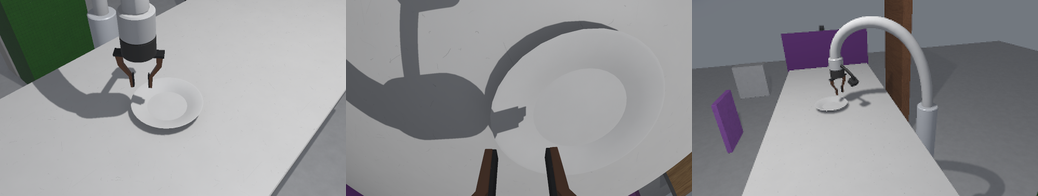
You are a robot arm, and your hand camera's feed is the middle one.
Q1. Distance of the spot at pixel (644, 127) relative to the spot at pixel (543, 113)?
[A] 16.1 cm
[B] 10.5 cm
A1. [B]

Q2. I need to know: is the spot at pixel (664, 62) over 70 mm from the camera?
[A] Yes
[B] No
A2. [A]

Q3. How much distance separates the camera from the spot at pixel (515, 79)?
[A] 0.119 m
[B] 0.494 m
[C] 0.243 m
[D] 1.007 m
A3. [A]

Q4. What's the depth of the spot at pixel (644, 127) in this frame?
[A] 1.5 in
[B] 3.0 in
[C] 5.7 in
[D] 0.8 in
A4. [C]

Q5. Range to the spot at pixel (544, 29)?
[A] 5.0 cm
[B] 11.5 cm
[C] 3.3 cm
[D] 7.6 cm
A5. [B]

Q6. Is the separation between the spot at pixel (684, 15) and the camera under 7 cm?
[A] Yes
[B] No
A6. [B]

